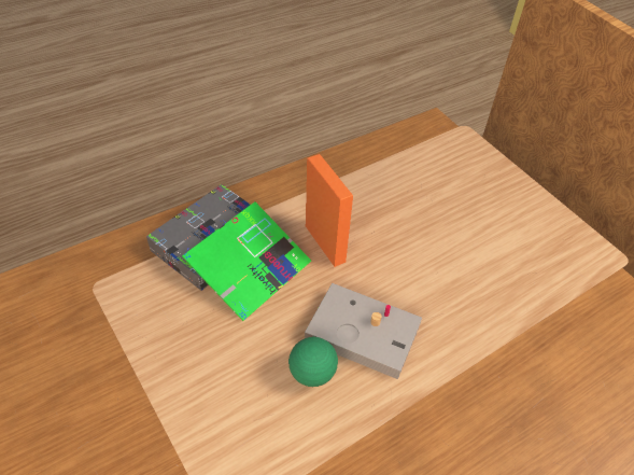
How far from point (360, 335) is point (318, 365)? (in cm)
8.2 cm
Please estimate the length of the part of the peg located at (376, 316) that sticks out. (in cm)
1.4 cm
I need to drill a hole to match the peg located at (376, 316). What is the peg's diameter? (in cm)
1.2 cm
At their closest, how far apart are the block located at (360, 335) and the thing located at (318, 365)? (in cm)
0.8 cm
